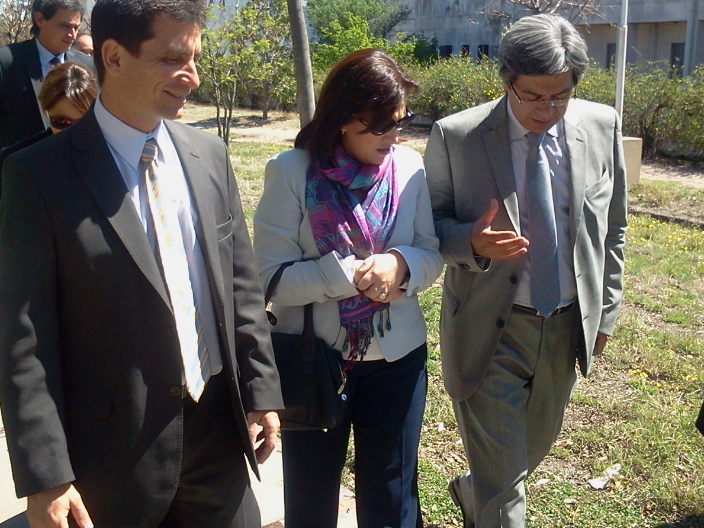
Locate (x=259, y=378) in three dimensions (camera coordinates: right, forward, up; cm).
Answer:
(-26, 233, -32)

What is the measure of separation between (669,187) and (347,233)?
31.6ft

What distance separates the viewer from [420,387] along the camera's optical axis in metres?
2.79

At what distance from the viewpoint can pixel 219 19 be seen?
18494mm

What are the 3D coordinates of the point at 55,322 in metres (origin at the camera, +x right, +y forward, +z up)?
(-0.69, 1.93, -0.14)

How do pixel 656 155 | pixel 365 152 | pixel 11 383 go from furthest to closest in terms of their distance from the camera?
pixel 656 155
pixel 365 152
pixel 11 383

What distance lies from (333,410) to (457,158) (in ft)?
3.36

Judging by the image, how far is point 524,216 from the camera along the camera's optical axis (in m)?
2.93

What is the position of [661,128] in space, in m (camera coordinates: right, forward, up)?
(5.25, 14.52, 2.31)

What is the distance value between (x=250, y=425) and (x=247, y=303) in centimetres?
34

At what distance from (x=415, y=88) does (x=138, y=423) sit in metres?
1.43

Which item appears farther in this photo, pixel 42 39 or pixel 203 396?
pixel 42 39

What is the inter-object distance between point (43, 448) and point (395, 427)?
1.18 meters

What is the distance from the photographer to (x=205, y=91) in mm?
20136

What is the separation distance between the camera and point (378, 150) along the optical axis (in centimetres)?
267

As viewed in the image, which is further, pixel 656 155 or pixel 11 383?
pixel 656 155

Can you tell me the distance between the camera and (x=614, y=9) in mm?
28388

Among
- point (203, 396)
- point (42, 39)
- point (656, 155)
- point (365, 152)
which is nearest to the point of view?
point (203, 396)

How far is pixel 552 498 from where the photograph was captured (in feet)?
11.9

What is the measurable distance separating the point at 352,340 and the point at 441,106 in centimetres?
1755

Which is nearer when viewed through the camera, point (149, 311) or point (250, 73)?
point (149, 311)

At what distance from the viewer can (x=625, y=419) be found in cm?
429

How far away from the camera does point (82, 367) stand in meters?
2.00
